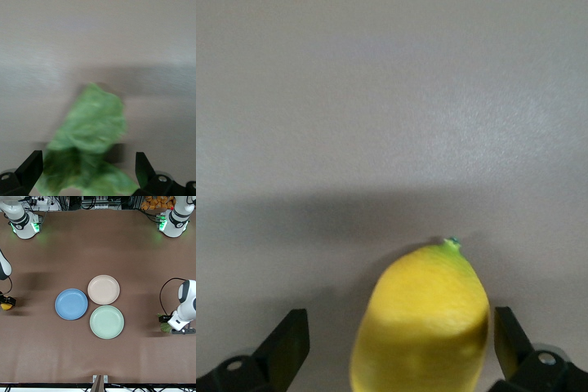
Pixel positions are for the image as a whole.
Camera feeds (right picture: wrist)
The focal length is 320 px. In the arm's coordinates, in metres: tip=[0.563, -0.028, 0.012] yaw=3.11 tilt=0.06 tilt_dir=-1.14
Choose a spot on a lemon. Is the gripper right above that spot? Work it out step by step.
Lemon: pixel (421, 319)
Where the gripper would land: (401, 312)
Gap right in the image ~ 0.011 m
Gap up in the image ~ 0.010 m (measured parallel to the ground, though from here the point appears below the landing spot)
Image right, in the arm's axes = (cos(yaw), sin(yaw)) = (cos(3.11), sin(3.11)) = (-1.000, 0.032)
Image up, in the arm's axes = (-sin(yaw), cos(yaw)) = (-0.032, -1.000)
Move = gap right * image right + gap up * image up = 0.011 * (-1.000, 0.032) + 0.010 * (-0.032, -1.000) = (-0.011, -0.010) m
Target = tip + move = (0.563, -0.028) + (-0.011, -0.010) = (0.552, -0.038) m
Length of the move = sqrt((-0.011)**2 + (-0.010)**2) = 0.015 m
Lined up (within 0.02 m)? 0.015 < 0.02, so yes
